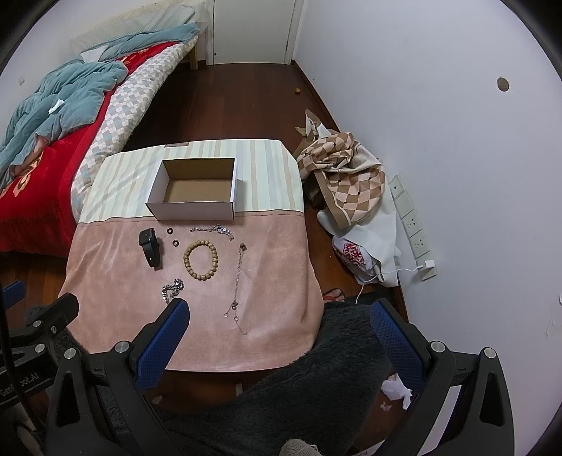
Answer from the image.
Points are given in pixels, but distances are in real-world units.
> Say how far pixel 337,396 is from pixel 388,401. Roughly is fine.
Taking depth into account, pixel 337,396 and pixel 388,401 are 797 mm apart.
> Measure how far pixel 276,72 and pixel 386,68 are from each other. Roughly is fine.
The distance from pixel 276,72 to pixel 386,68 is 1489 mm.
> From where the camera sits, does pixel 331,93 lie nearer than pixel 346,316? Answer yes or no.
No
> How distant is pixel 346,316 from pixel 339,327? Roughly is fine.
The real-world distance between pixel 339,327 and pixel 346,316 is approximately 26 mm.
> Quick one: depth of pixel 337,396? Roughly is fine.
Pixel 337,396 lies at roughly 241 mm from the camera.
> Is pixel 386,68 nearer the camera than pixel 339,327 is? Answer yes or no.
No
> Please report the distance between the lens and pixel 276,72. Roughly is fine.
Looking through the camera, pixel 276,72 is about 1705 mm away.
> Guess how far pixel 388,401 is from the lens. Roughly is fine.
The camera is separated from pixel 388,401 by 682 mm.
